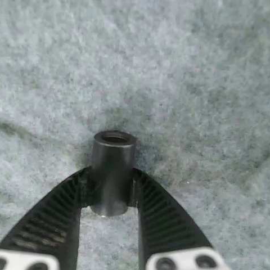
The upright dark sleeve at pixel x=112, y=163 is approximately 0.02 m in width.
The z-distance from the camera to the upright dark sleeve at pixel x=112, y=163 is 0.11 m.
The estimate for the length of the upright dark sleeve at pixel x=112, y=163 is 0.04 m.
